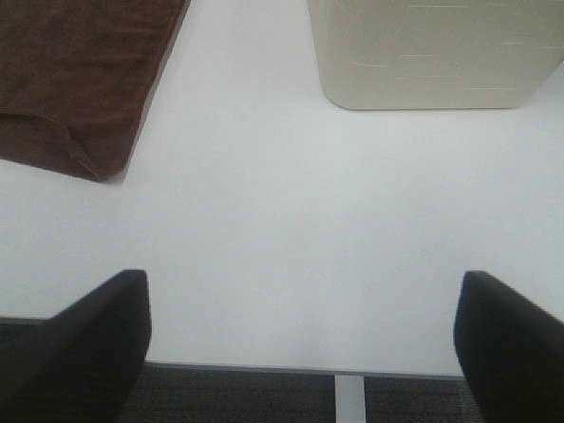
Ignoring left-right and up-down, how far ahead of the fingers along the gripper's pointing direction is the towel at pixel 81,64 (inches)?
14.9 inches
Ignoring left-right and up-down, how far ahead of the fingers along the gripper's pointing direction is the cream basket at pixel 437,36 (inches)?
11.5 inches
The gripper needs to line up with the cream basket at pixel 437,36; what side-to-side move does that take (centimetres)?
right by 11.2 centimetres
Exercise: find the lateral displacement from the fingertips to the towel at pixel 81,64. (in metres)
left by 0.208 metres
